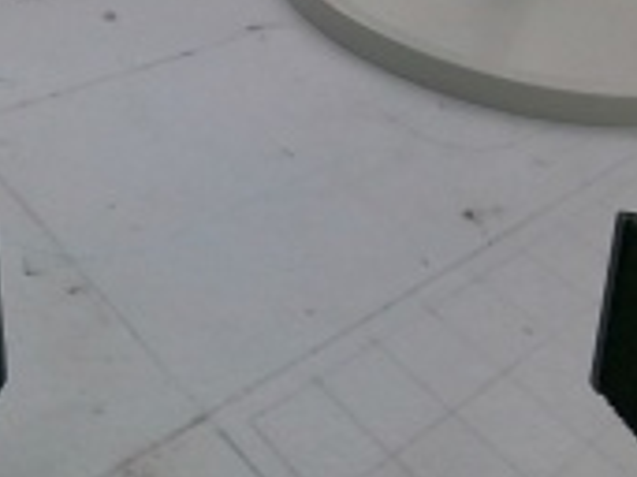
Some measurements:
From the lens, point (165, 87) is about 0.264 m away.
Checking point (512, 340) against point (348, 139), the one with less depth is point (512, 340).
The additional distance from the camera to point (538, 121), beyond point (57, 441), is 0.126 m.
Out of point (273, 173) and point (564, 31), closest to the camera is point (273, 173).
The estimated distance from point (538, 121) to point (348, 139) is 0.071 m.
